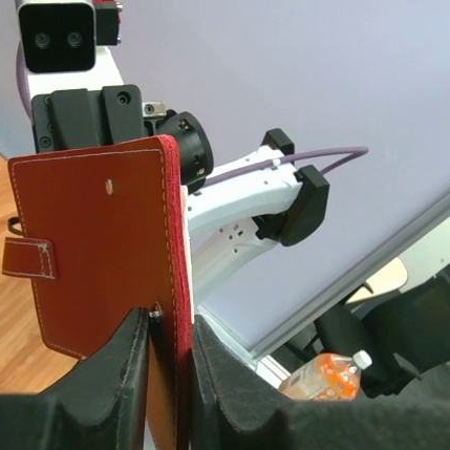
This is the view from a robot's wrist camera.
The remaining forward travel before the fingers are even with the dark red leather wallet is 17 mm.
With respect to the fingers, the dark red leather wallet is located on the left.
